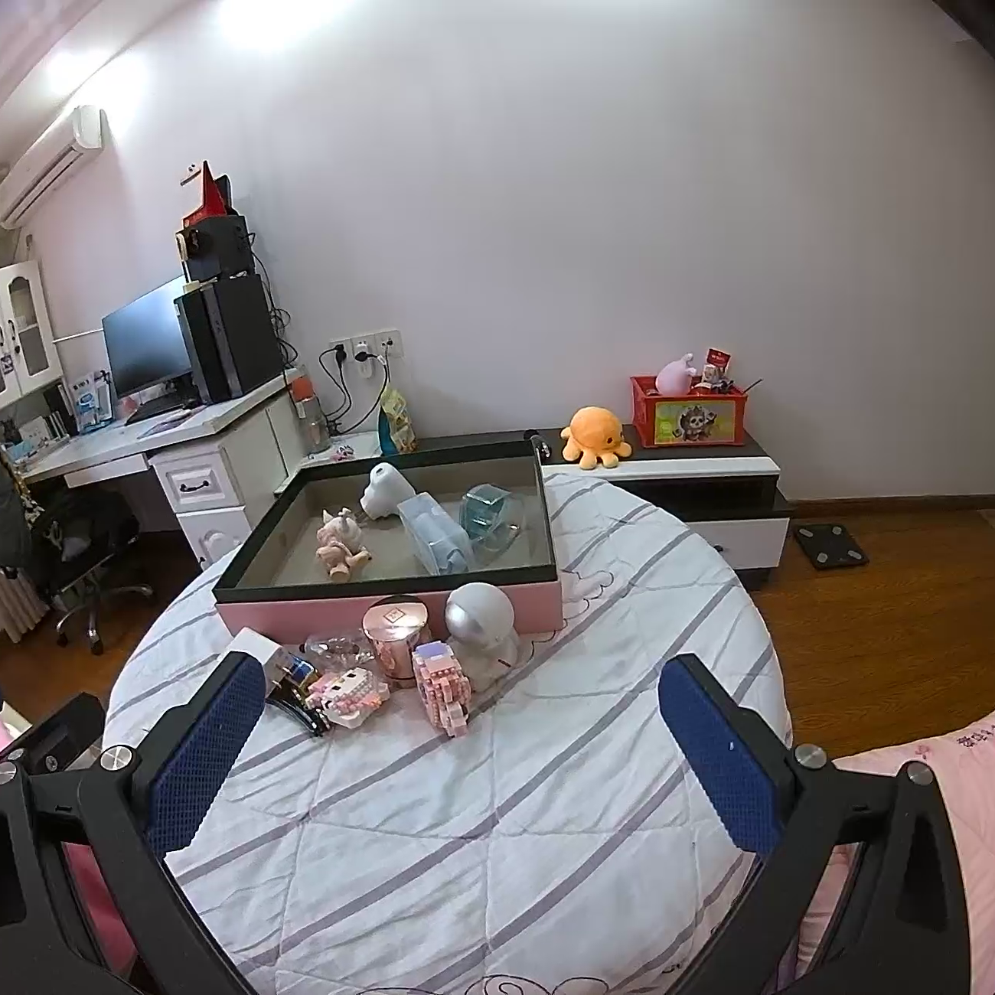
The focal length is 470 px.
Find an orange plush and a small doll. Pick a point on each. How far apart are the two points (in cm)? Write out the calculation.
Orange plush: pixel (592, 437), depth ≈ 119.9 cm
Small doll: pixel (342, 550), depth ≈ 41.6 cm
Offset in the image plane ≈ 52.3 cm
Depth offset = 119.9 - 41.6 = 78.3 cm
Distance = √(offset in the image plane² + depth offset²) = √(52.3² + 78.3²) = 94.2 cm
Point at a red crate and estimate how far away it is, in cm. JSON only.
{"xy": [695, 419], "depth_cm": 119.5}
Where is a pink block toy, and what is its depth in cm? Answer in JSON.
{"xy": [444, 689], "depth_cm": 25.7}
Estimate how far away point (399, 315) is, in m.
1.393
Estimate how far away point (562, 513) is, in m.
0.466
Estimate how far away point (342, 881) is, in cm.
19.1
